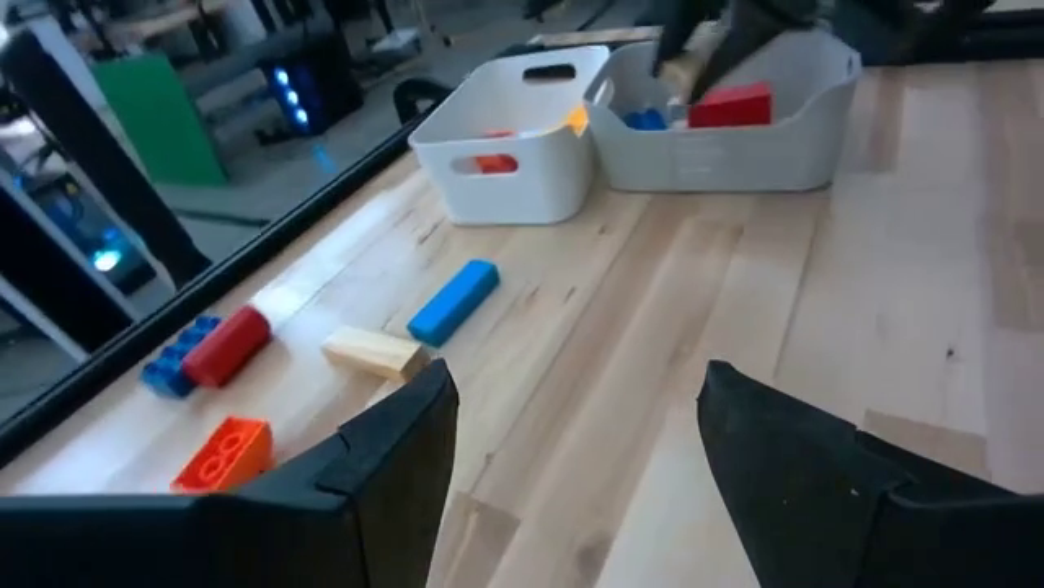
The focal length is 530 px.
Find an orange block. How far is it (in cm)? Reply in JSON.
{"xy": [234, 458], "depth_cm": 29.8}
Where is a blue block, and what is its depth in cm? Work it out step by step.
Location: (462, 294)
Edges: (419, 339), (493, 265)
Span in the image = sqrt((493 - 419)**2 + (339 - 265)**2) = 105 px
Physical span ~ 7.7 cm
Distance = focal length * physical span / span in the image = 530 * 7.7 / 105 = 38.9 cm
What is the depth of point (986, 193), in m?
0.35
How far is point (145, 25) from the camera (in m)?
3.24
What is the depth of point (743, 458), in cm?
8.6
